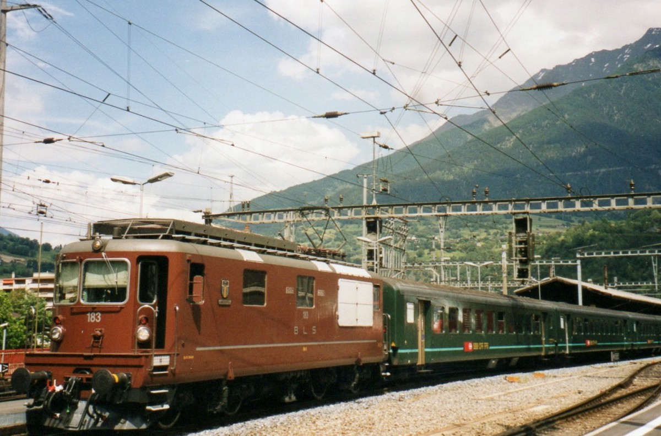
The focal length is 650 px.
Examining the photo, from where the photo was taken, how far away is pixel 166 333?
1115 centimetres

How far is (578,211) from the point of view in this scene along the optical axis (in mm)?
36750

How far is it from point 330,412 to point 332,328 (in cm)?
262

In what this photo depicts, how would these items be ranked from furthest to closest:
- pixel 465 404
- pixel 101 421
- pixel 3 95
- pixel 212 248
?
pixel 3 95
pixel 465 404
pixel 212 248
pixel 101 421

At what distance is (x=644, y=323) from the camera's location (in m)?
44.4

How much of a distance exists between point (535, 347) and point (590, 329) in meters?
8.09

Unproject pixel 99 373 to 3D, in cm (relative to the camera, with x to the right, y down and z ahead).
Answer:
(-365, 247, 1027)

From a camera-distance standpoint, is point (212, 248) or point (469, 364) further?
point (469, 364)

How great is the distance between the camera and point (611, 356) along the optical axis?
39375 mm

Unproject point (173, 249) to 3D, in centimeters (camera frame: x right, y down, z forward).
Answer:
(-277, 55, 1145)

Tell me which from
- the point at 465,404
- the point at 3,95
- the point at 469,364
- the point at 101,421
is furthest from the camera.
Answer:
the point at 469,364

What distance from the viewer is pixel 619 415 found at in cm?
1352

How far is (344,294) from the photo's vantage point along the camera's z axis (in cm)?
1664

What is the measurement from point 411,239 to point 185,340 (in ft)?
146

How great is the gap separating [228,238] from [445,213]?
26.7 m

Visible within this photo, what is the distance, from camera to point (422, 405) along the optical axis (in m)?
14.8

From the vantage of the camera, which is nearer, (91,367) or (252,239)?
(91,367)

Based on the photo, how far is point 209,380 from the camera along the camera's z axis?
1216 centimetres

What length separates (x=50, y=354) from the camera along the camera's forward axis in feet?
36.8

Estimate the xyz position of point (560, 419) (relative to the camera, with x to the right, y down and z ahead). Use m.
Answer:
(4.51, 3.95, 12.70)

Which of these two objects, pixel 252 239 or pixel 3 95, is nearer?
pixel 252 239

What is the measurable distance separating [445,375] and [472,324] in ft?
8.77

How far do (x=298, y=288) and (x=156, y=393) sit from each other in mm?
4681
